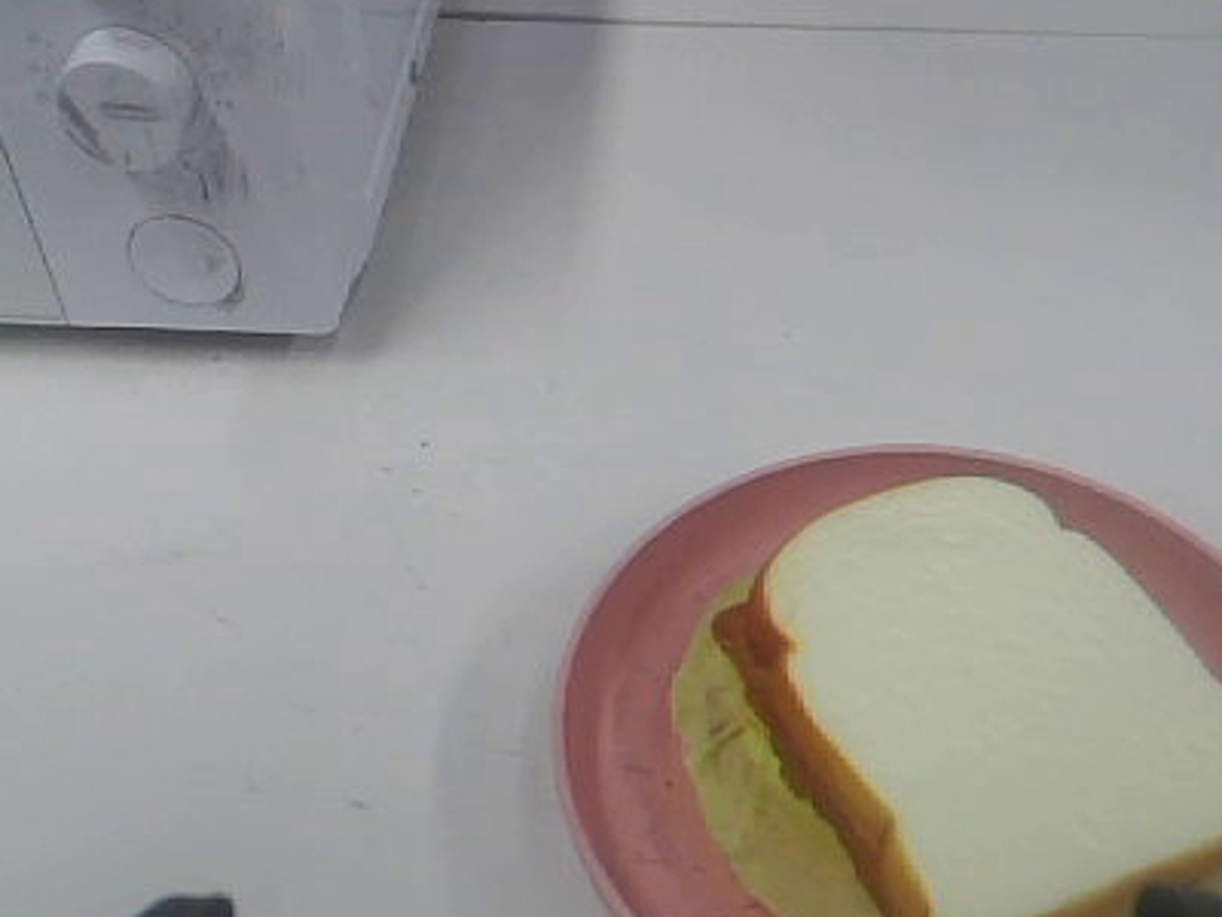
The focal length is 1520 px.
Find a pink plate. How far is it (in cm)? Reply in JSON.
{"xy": [658, 863], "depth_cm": 39.7}
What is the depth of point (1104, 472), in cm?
50.8
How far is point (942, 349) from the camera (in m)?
0.549
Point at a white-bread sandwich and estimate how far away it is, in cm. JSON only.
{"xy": [1018, 747], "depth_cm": 36.8}
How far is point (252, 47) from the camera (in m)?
0.442
